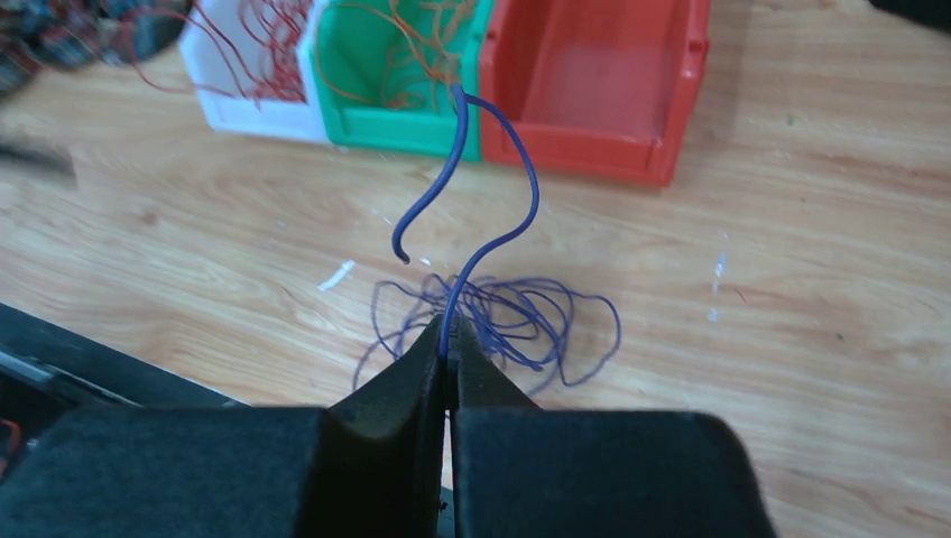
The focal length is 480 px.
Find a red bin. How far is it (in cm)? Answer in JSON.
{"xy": [592, 64], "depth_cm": 34.6}
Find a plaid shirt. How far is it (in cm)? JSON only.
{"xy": [57, 36], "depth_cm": 49.0}
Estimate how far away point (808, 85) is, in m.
0.303
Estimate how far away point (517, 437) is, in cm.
3.2
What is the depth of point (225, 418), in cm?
3.3
